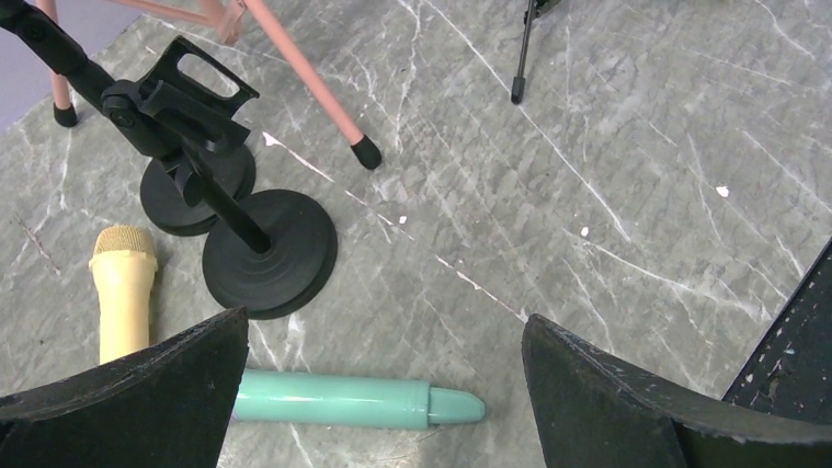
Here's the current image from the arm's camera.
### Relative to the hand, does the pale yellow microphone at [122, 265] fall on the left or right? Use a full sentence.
With respect to the fingers, the pale yellow microphone at [122, 265] is located on the left.

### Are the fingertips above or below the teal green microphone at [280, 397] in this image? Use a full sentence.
The fingertips appear above the teal green microphone at [280, 397] in the image.

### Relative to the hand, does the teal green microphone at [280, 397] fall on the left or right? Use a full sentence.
With respect to the fingers, the teal green microphone at [280, 397] is located on the left.

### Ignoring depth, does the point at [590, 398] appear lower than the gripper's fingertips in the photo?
Yes.

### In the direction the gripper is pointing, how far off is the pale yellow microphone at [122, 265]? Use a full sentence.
The forward distance from the fingertips along the tool axis to the pale yellow microphone at [122, 265] is 15.3 cm.

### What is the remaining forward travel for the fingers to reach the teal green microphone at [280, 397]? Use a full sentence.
To be level with the teal green microphone at [280, 397], the gripper must still advance 5.1 cm.

